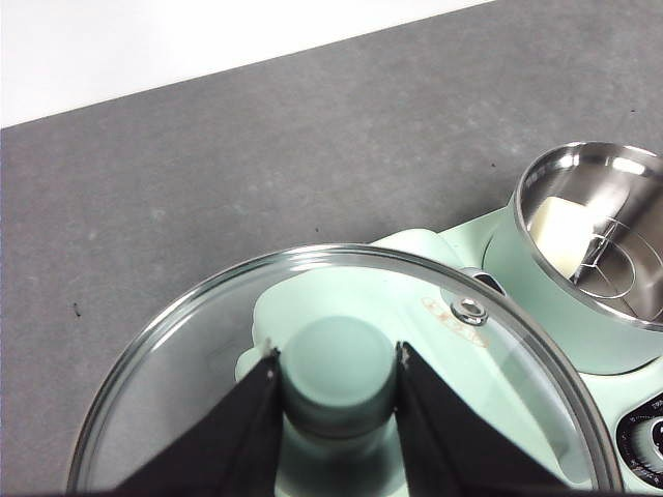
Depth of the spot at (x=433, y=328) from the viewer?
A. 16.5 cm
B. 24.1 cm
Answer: A. 16.5 cm
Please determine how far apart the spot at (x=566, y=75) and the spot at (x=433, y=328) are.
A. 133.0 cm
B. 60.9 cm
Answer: B. 60.9 cm
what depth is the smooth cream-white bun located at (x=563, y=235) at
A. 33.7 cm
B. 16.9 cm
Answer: A. 33.7 cm
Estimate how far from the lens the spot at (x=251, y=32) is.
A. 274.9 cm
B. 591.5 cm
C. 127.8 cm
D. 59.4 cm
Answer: D. 59.4 cm
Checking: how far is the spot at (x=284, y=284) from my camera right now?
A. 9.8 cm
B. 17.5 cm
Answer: B. 17.5 cm
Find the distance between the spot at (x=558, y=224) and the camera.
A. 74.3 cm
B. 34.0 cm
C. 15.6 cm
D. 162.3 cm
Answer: B. 34.0 cm
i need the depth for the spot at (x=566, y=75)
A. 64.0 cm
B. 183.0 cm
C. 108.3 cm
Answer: A. 64.0 cm
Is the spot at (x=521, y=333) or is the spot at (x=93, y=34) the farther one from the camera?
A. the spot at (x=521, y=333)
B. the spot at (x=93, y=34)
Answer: B. the spot at (x=93, y=34)
